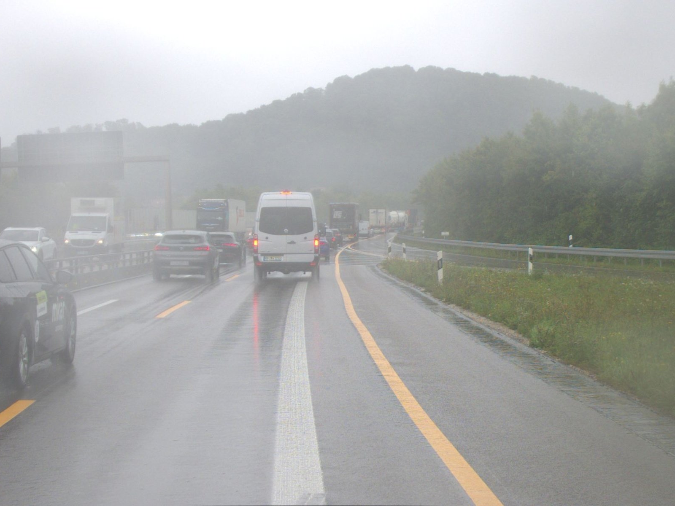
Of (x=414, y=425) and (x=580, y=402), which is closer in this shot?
(x=414, y=425)

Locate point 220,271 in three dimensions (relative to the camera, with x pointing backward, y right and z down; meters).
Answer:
(-42.24, -3.43, 0.54)

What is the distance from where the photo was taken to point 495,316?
25958 mm

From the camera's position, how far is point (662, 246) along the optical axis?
6569 centimetres

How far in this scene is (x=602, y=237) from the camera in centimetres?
7463

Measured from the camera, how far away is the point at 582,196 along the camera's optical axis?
78.4 metres

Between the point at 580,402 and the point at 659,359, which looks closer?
the point at 580,402

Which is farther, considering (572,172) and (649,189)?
(572,172)

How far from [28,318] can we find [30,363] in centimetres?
55

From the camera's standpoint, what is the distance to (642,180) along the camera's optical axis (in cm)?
6826

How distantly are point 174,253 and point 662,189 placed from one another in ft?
101

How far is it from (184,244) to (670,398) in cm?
2995

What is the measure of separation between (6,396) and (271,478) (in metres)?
4.36

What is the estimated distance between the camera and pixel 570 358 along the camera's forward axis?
711 inches

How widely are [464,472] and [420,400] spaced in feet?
13.0

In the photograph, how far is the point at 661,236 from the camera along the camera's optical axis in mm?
66698

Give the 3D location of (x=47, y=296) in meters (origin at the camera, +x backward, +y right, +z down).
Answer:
(-12.33, -2.48, 0.37)

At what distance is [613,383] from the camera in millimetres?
14766

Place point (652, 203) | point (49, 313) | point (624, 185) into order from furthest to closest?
point (624, 185), point (652, 203), point (49, 313)

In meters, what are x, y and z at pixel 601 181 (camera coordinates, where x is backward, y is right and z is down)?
(-77.88, 14.17, -3.81)

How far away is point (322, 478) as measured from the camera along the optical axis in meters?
8.97

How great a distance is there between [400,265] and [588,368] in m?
39.3

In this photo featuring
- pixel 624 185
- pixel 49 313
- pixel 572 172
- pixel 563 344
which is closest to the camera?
pixel 49 313
